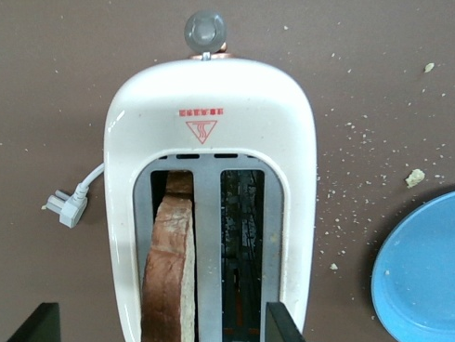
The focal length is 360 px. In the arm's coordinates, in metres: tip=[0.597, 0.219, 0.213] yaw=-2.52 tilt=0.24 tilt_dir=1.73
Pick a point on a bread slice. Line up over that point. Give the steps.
Bread slice: at (168, 296)
Spot straight below the gripper: (163, 311)
Offset right in the picture ≈ 0.003 m
Offset up in the picture ≈ 0.010 m
Picture right, in the arm's axes = (cos(yaw), sin(yaw)) = (cos(-2.52), sin(-2.52)) = (-0.813, -0.582)
Picture up, in the arm's axes = (-sin(yaw), cos(yaw)) = (0.582, -0.813)
Move = offset right × picture right + offset up × picture up = 0.003 × (-0.813, -0.582) + 0.010 × (0.582, -0.813) = (0.003, -0.010) m
New position = tip + move = (0.597, 0.219) + (0.003, -0.010) = (0.600, 0.209) m
Length of the move = √(0.003² + (-0.010)²) = 0.010 m
Lined up before the move (within 0.02 m)? 0.010 < 0.02, so yes
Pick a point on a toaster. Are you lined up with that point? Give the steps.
Toaster: at (207, 217)
Spot straight below the gripper: (163, 311)
Offset right in the picture ≈ 0.017 m
Offset up in the picture ≈ 0.019 m
Picture right, in the arm's axes = (cos(yaw), sin(yaw)) = (cos(-2.52), sin(-2.52)) = (-0.813, -0.582)
Picture up, in the arm's axes = (-sin(yaw), cos(yaw)) = (0.582, -0.813)
Move = offset right × picture right + offset up × picture up = 0.017 × (-0.813, -0.582) + 0.019 × (0.582, -0.813) = (-0.003, -0.025) m
New position = tip + move = (0.597, 0.219) + (-0.003, -0.025) = (0.594, 0.194) m
Length of the move = √((-0.003)² + (-0.025)²) = 0.025 m
Lined up (within 0.02 m)? 0.025 ≥ 0.02, so no
